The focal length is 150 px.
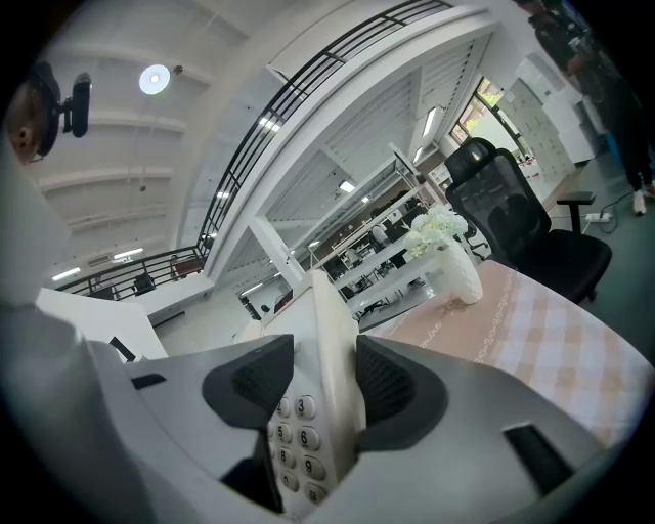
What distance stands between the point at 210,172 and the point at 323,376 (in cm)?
660.7

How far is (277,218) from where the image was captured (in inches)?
134.16

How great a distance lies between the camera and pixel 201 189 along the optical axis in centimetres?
455.6

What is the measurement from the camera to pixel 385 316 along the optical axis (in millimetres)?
2203

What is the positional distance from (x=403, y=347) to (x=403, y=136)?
15.285ft

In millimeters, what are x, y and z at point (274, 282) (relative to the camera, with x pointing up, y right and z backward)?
(-886, -2003, -5806)

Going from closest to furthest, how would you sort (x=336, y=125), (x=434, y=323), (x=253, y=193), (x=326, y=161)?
(x=434, y=323) → (x=336, y=125) → (x=253, y=193) → (x=326, y=161)

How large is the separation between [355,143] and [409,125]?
1.667m

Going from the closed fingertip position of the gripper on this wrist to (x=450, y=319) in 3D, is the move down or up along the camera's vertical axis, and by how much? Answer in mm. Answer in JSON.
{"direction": "down", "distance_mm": 100}

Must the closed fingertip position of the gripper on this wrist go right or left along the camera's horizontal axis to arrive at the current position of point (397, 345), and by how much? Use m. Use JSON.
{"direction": "right", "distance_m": 0.046}

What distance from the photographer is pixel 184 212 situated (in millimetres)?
3675

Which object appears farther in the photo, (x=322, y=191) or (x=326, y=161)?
(x=322, y=191)

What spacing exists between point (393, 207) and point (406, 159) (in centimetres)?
52.4

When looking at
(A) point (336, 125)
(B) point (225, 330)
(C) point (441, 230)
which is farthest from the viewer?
(B) point (225, 330)

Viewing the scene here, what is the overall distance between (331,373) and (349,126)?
2885 mm

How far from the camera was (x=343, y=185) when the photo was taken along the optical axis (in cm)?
307.1

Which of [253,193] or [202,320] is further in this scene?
[202,320]

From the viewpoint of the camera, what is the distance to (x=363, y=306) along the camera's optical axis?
2.175 m

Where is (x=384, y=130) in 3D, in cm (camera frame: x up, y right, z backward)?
(260.1, 116.0, -245.7)

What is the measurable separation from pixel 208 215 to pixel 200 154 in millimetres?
1590

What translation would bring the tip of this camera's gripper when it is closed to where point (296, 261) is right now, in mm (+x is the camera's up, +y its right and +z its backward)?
(33, -456, -2241)

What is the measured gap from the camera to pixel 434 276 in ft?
7.184

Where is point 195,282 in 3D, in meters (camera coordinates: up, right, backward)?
(-0.566, -3.233, -3.155)

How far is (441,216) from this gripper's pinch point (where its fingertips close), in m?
0.325

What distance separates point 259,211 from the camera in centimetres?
222.2

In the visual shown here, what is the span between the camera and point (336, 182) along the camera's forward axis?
3501 millimetres
